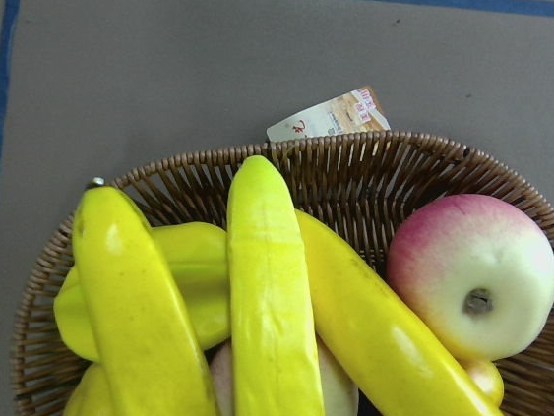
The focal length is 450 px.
front-most of the spot at pixel x=55, y=396, the spot at pixel x=401, y=370: the spot at pixel x=401, y=370
Distance (the spot at pixel x=55, y=396, the spot at pixel x=543, y=172): 12 inches
estimated depth of the spot at pixel x=383, y=256: 11 inches
the spot at pixel x=484, y=357 depth estimate: 8 inches
the spot at pixel x=66, y=32 distance from lens: 11 inches
range to the spot at pixel x=51, y=23: 11 inches
the spot at pixel x=543, y=172 depth estimate: 11 inches
spatial distance the spot at pixel x=383, y=256 to the spot at pixel x=484, y=357: 3 inches
